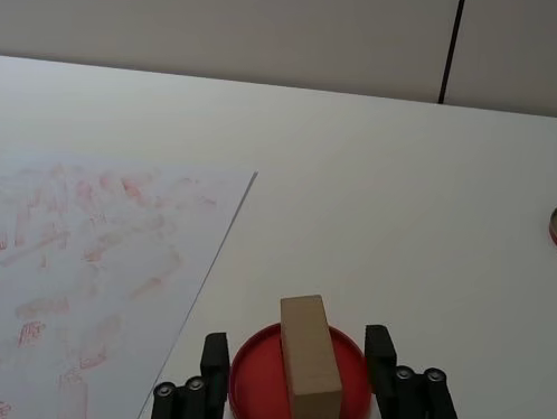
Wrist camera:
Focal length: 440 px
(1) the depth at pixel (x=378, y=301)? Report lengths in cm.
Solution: 24.0 centimetres
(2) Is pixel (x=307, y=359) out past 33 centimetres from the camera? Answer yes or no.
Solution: no
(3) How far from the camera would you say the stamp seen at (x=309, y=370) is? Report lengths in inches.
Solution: 6.3 inches
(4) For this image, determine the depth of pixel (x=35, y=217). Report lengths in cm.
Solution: 30.2 centimetres
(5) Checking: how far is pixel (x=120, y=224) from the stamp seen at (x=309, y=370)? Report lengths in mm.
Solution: 185 millimetres
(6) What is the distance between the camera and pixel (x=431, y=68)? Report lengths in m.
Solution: 0.393 metres
